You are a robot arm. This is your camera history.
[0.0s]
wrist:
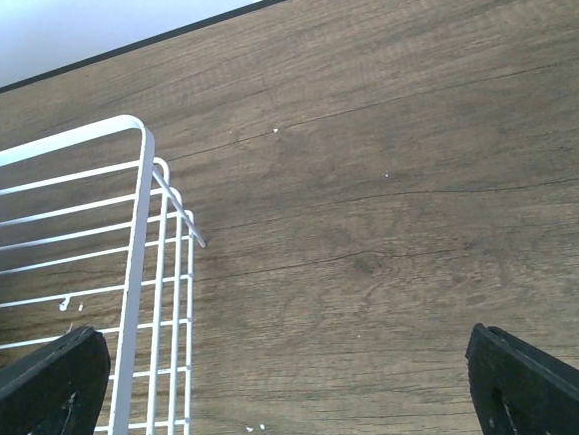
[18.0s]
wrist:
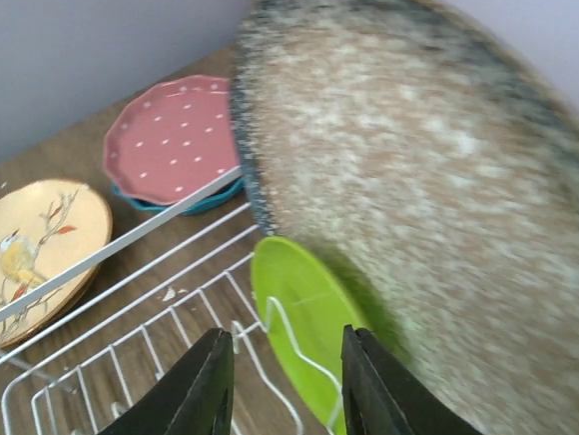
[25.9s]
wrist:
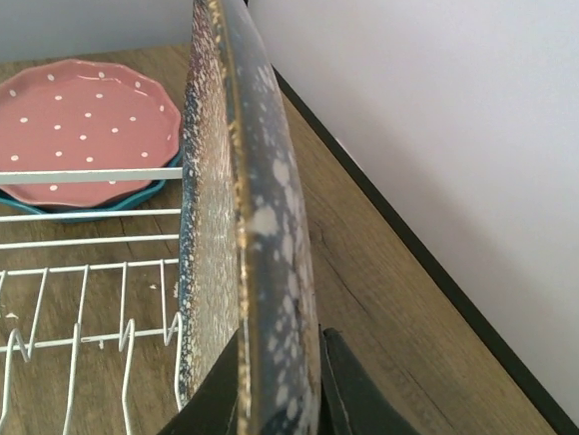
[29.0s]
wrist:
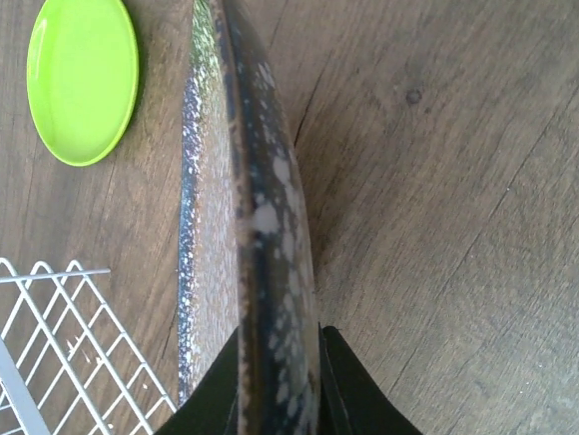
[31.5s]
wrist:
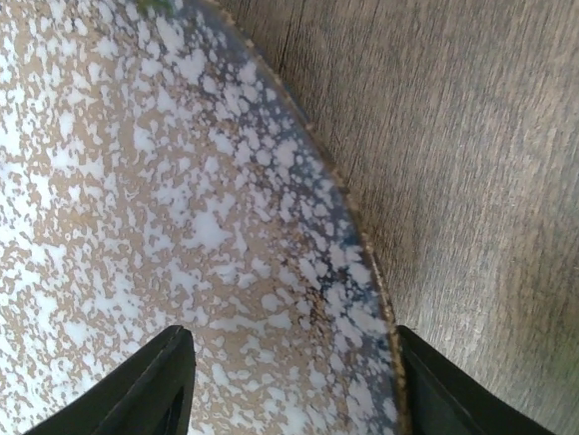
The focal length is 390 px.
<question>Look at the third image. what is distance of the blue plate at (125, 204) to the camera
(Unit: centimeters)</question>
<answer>Around 36.0 centimeters.</answer>
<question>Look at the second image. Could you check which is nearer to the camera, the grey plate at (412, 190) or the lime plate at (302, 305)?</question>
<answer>Closer: the grey plate</answer>
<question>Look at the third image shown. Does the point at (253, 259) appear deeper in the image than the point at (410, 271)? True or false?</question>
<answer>false</answer>
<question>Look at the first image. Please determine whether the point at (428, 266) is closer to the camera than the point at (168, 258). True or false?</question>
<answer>true</answer>
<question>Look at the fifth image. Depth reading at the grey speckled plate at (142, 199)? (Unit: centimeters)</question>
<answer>It's about 12.0 centimeters away.</answer>
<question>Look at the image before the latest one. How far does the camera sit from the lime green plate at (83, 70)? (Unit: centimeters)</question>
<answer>I'd say 33.0 centimeters.</answer>
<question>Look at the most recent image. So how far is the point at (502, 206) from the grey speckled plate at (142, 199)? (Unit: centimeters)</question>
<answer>Roughly 10.8 centimeters in a straight line.</answer>
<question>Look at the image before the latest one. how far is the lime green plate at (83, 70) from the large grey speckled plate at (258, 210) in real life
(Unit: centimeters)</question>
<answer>approx 35.3 centimeters</answer>
